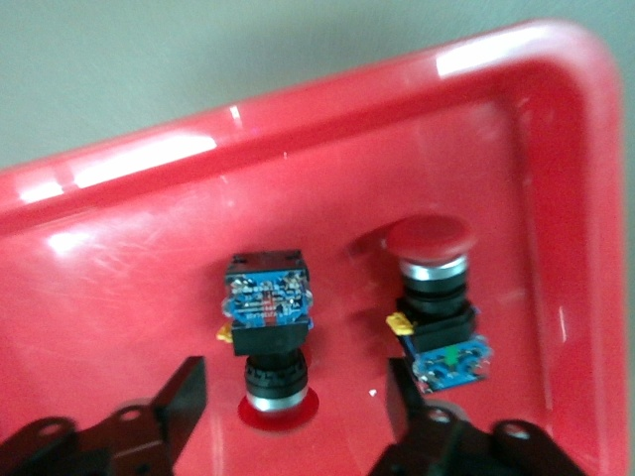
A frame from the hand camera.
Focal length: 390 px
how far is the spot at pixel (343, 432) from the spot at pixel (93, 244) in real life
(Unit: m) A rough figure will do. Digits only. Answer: 0.16
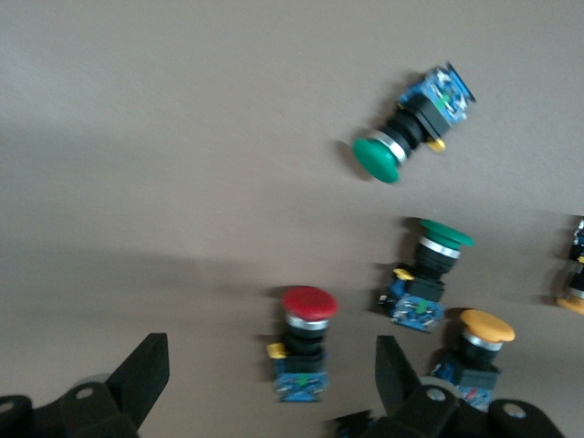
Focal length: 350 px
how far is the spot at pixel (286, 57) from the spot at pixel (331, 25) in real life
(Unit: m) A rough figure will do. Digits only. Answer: 0.04
